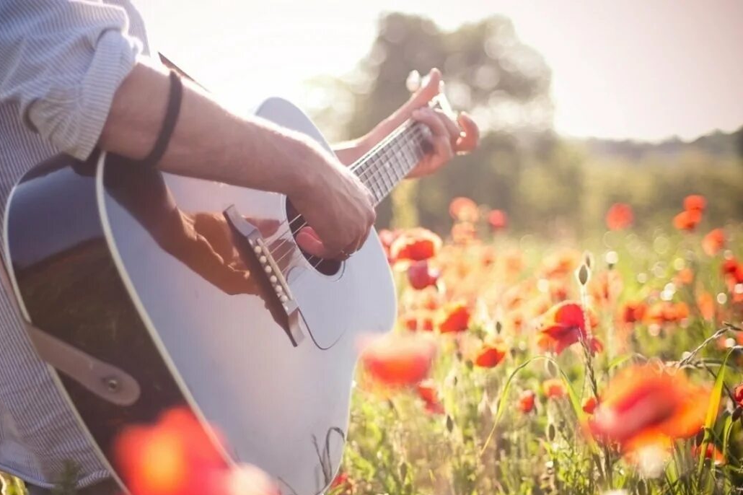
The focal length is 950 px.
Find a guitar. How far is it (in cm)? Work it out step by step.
Position in the image: (201, 301)
Opposite edges: (3, 239), (357, 353)
Span in the image = √((357 − 3)² + (353 − 239)²) = 372 px
Physical span ≈ 40.0 cm
Depth = focal length × physical span / span in the image = 950 × 40.0 / 372 = 102.2 cm
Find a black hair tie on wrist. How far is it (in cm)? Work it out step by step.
Position in the image: (167, 120)
Opposite edges: (154, 165), (179, 76)
Span in the image = √((179 − 154)² + (165 − 76)²) = 92 px
Physical span ≈ 9.1 cm
Depth = focal length × physical span / span in the image = 950 × 9.1 / 92 = 94.0 cm
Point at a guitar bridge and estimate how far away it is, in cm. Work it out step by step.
Position in the image: (267, 272)
Opposite edges: (233, 204), (302, 338)
Span in the image = √((302 − 233)² + (338 − 204)²) = 151 px
Physical span ≈ 18.1 cm
Depth = focal length × physical span / span in the image = 950 × 18.1 / 151 = 113.9 cm
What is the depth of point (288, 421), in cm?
110.0
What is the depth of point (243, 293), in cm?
110.7
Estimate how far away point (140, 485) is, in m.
0.980
